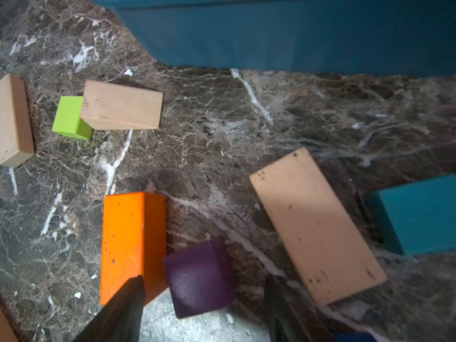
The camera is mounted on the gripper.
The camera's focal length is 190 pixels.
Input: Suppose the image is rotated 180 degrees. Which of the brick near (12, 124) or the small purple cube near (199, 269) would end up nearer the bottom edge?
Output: The brick.
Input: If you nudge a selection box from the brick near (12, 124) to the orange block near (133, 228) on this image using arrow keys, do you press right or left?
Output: Right.
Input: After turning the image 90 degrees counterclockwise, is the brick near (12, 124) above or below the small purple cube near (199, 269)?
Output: Below.
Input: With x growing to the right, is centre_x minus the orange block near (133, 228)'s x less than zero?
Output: No.
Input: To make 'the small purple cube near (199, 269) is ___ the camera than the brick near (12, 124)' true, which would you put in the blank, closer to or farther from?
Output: Closer to.
